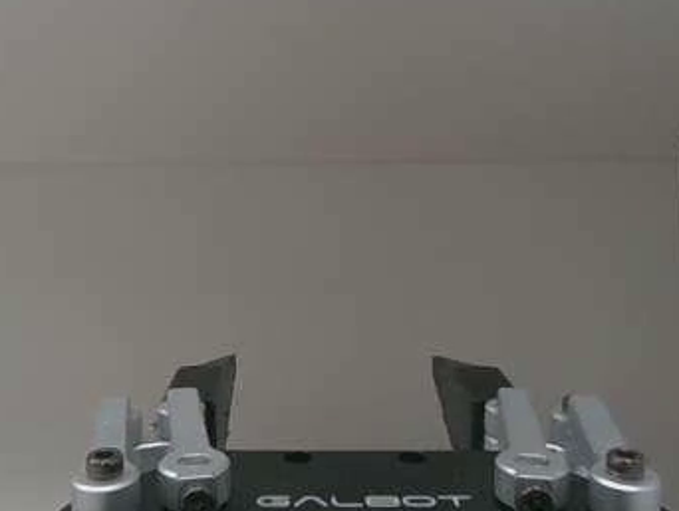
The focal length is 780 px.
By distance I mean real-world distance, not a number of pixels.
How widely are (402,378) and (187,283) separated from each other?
0.377 ft

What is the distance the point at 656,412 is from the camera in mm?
358

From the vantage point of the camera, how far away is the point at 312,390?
376mm

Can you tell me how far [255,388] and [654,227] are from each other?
20.3 cm

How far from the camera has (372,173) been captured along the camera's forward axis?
15.15 inches

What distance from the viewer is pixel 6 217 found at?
399 mm

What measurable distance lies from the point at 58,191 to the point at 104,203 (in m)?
0.03

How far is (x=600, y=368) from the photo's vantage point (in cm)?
36.3

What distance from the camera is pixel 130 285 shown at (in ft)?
1.28

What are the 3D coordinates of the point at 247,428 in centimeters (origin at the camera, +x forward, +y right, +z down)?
(37.5, -4.5, 8.2)

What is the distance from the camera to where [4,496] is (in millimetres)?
381

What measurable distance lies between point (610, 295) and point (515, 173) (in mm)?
71

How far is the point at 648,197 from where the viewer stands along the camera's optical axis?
370mm

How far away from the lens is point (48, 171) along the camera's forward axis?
1.313 feet

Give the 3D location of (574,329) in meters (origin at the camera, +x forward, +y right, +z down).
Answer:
(0.366, 0.108, 0.033)

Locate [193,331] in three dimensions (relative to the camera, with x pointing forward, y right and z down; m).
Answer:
(0.385, -0.073, 0.037)

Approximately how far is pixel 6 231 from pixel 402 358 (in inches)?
8.44

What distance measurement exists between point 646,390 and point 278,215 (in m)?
0.19
